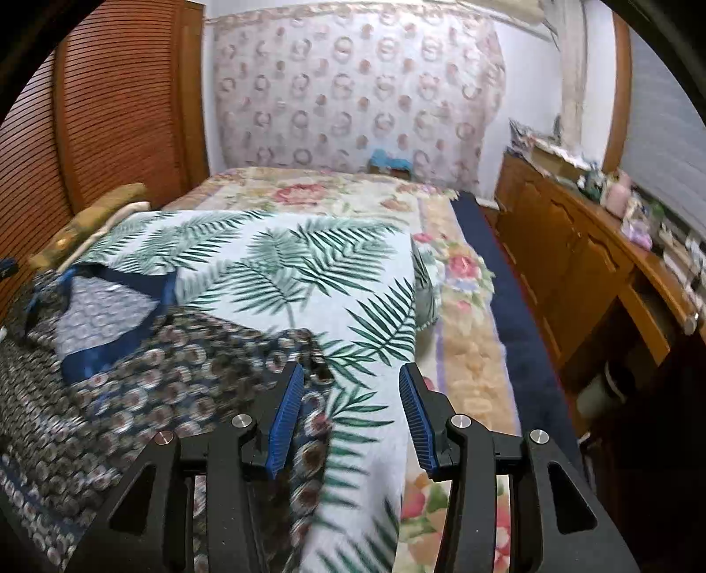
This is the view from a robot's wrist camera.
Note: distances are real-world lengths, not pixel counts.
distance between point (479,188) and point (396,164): 29.6 inches
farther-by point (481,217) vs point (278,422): 44.0 inches
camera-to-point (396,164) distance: 70.9 inches
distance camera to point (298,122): 69.5 inches
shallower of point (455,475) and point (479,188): point (455,475)
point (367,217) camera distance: 42.7 inches
